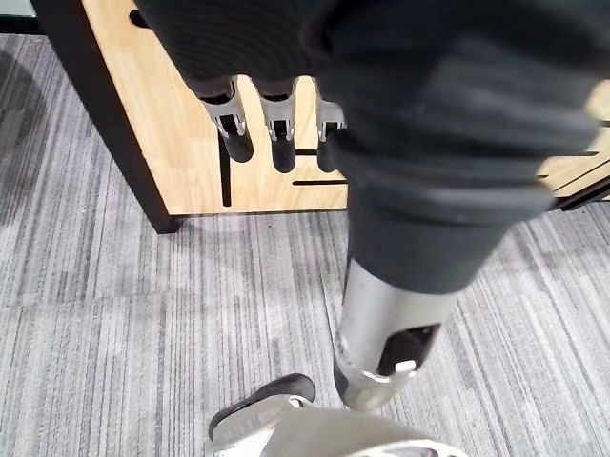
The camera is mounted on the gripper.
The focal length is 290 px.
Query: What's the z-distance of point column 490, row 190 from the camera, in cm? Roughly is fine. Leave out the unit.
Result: 5
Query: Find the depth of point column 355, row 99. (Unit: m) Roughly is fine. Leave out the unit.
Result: 0.05
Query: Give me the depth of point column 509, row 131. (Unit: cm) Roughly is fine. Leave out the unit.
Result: 4
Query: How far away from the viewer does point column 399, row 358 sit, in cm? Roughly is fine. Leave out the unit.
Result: 7
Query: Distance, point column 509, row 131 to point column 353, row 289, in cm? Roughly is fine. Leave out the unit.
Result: 4
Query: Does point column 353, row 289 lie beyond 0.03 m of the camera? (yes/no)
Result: Yes
